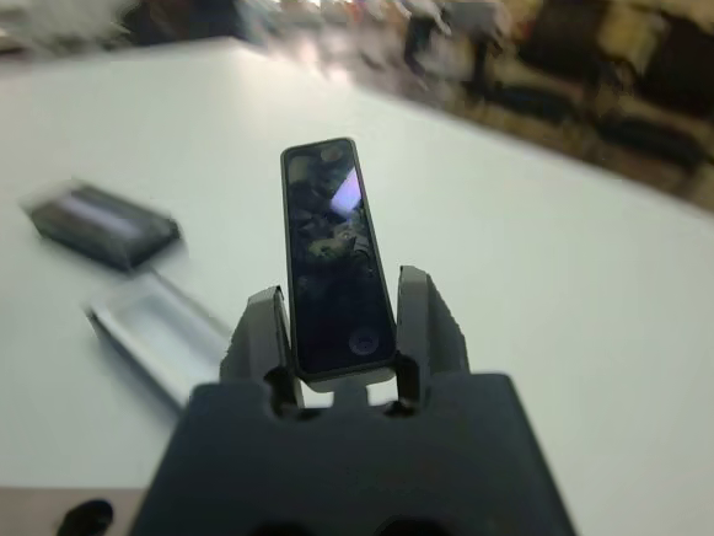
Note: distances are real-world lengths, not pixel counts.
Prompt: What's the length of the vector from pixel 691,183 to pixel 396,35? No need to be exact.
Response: 2677 mm

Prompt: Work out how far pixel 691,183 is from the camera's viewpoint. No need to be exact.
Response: 1874 mm

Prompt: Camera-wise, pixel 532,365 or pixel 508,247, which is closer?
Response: pixel 532,365

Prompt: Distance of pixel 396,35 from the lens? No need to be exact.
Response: 3468 mm

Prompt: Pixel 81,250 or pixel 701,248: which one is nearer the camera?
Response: pixel 81,250

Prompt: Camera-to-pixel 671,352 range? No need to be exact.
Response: 282 mm

